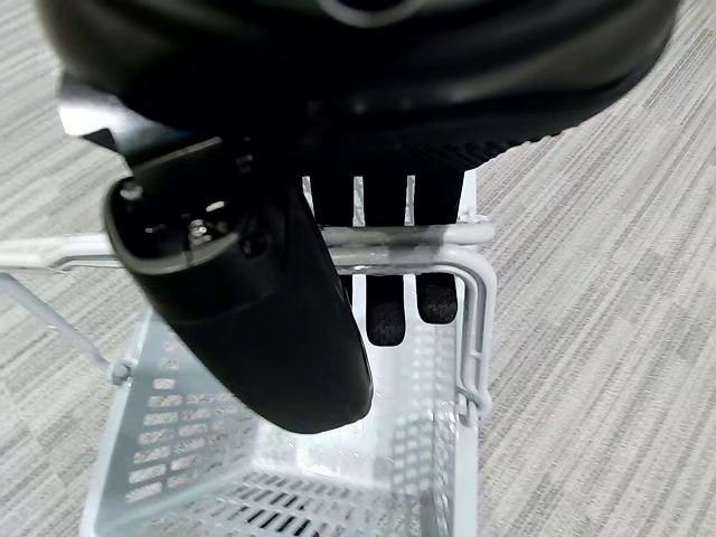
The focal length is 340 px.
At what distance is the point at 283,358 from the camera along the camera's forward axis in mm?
73

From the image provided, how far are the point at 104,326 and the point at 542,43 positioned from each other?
0.836 m

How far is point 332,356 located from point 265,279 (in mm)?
30

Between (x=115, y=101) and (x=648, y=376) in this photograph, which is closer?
(x=115, y=101)

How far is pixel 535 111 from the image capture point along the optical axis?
5.3cm

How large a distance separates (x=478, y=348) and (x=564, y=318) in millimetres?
619

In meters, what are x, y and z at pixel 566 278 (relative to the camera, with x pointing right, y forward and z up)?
(0.433, 0.697, 0.002)

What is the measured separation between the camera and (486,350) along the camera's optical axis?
151 mm

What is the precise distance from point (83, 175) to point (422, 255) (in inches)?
42.34

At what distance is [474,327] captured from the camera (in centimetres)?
14.0

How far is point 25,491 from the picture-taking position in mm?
549

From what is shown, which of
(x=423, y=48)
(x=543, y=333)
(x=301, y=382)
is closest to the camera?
(x=423, y=48)

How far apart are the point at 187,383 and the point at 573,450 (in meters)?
0.603

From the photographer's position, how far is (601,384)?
0.603m

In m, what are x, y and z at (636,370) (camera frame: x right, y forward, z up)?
(0.510, 0.614, -0.168)

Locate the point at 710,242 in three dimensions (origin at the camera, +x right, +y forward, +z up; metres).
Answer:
(0.782, 0.734, 0.081)

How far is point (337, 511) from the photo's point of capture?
37.3cm

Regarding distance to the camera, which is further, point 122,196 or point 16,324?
point 16,324

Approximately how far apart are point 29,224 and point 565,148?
1327 mm

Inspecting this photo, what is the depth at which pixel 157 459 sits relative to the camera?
289 mm

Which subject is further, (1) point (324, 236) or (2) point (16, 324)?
(2) point (16, 324)

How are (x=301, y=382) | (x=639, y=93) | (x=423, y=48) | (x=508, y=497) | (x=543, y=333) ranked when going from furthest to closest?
1. (x=639, y=93)
2. (x=543, y=333)
3. (x=508, y=497)
4. (x=301, y=382)
5. (x=423, y=48)

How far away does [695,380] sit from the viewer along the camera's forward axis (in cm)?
60.4
